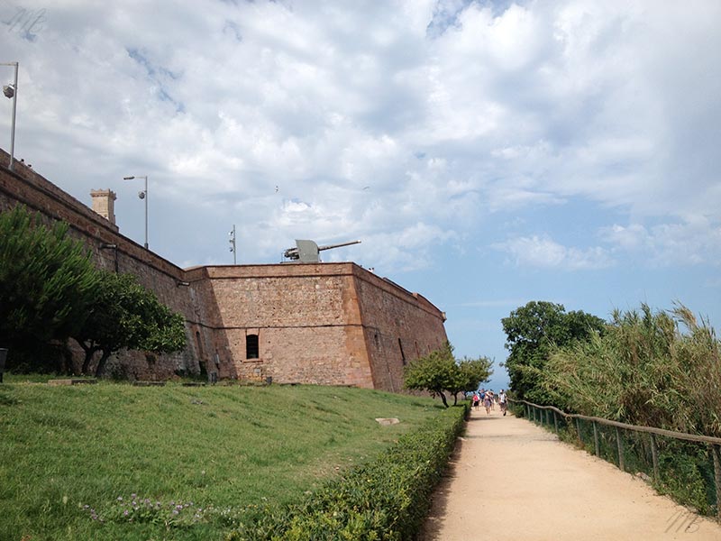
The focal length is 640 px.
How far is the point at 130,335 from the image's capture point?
15.7 meters

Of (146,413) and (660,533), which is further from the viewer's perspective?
(146,413)

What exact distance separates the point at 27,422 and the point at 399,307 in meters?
32.0

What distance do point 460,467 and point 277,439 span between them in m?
3.71

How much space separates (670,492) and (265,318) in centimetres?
2271

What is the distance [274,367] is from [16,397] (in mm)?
21232

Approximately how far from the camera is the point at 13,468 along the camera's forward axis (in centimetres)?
537

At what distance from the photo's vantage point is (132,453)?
6.78 m

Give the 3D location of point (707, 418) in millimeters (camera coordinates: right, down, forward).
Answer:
(4812, 2059, 8945)

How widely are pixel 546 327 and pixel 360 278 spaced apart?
921 centimetres

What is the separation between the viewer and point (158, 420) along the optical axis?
28.8ft

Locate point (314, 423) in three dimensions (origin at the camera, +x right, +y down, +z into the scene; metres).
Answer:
(-0.93, 3.11, 13.12)

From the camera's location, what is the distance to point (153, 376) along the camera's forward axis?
21.0 meters

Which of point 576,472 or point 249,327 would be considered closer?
point 576,472

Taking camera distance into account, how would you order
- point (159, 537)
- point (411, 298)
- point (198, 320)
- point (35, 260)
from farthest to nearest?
point (411, 298)
point (198, 320)
point (35, 260)
point (159, 537)

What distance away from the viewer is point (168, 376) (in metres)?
22.3

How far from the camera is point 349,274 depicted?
3014cm

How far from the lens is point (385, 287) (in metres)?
35.6

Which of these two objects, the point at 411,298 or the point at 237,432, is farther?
the point at 411,298

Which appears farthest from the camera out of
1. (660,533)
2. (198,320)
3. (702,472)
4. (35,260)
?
(198,320)

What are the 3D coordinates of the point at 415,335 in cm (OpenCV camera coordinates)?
(343, 410, 4047)

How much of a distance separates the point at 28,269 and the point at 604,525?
37.5 ft

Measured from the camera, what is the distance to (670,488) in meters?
7.89
